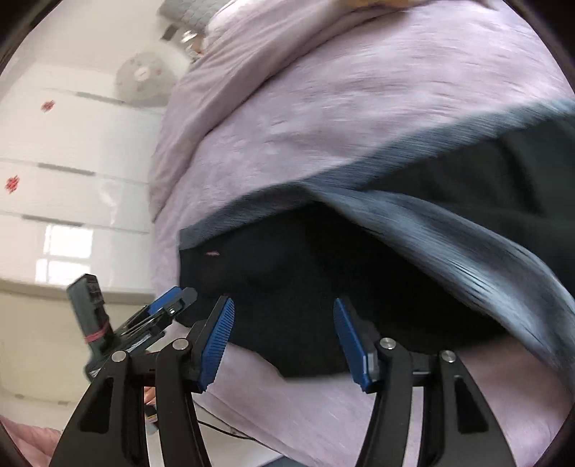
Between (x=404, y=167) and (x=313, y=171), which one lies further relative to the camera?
(x=313, y=171)

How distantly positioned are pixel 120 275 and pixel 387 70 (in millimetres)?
1401

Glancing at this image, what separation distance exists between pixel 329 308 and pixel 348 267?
0.133 feet

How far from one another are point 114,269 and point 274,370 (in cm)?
122.2

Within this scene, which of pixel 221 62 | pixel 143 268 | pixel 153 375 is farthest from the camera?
pixel 143 268

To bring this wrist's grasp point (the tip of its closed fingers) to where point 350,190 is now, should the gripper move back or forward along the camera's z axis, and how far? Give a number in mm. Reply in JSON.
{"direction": "forward", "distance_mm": 45}

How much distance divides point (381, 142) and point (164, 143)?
1.905ft

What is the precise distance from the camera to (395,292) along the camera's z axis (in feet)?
0.520

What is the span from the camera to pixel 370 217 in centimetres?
14.6

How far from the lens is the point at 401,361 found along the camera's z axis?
0.063 m

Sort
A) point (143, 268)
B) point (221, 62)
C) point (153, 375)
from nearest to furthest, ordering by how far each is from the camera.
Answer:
point (153, 375)
point (221, 62)
point (143, 268)

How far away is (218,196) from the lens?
356 millimetres

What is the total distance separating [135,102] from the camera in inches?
47.62

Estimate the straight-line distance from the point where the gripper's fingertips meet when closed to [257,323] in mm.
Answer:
132

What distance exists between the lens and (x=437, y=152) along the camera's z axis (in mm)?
133

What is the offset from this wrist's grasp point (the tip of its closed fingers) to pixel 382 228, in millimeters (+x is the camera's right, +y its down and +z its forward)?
(66, -48, 10)

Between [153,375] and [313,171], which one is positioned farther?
[313,171]

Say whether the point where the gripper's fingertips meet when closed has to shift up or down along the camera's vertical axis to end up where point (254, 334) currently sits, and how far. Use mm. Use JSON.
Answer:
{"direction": "down", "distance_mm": 69}

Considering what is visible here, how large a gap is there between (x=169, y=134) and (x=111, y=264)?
2.998 feet

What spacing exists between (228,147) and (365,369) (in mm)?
377

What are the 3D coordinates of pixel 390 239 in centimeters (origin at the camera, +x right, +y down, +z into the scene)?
(7.2, -0.4, 13.6)

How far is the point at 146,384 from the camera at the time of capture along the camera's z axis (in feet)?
0.202

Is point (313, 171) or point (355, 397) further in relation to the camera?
point (313, 171)

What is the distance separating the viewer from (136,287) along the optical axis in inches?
42.27

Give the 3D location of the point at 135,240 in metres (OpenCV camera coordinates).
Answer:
(-0.884, -0.032, 1.125)

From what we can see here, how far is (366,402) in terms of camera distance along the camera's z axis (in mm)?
160

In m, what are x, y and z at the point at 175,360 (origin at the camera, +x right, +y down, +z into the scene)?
(-0.039, 0.042, 0.067)
